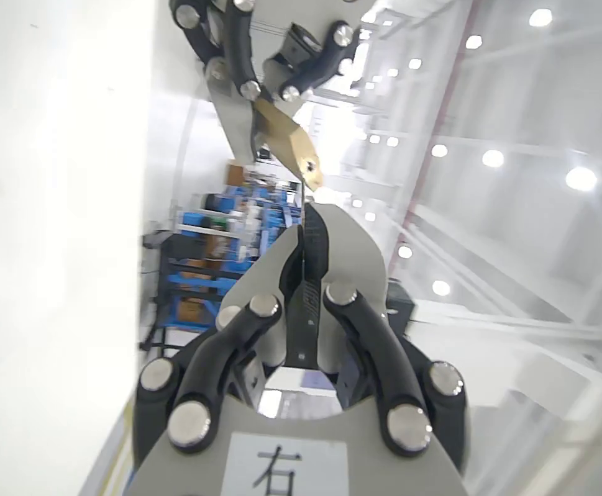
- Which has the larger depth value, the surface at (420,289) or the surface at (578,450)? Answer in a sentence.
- Between the surface at (578,450) and the surface at (420,289), the one that lies farther from the camera is the surface at (420,289).
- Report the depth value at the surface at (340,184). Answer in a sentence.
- From where the picture was taken, the surface at (340,184) is about 19.2 feet away.
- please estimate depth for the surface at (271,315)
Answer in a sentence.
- The camera sees the surface at (271,315) at a depth of 0.3 feet.
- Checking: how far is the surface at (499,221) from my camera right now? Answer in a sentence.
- The surface at (499,221) lies at roughly 12.6 feet from the camera.
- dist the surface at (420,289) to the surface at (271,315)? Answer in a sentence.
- The distance of the surface at (420,289) from the surface at (271,315) is about 17.2 feet.
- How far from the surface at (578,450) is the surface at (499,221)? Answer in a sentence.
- A straight line from the surface at (499,221) to the surface at (578,450) would be 8.2 feet long.
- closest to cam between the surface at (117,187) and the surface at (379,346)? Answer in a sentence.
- When the surface at (117,187) and the surface at (379,346) are compared by distance to the camera, the closer is the surface at (379,346).
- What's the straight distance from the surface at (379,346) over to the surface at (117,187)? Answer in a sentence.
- The actual distance between the surface at (379,346) and the surface at (117,187) is close to 1.3 feet.
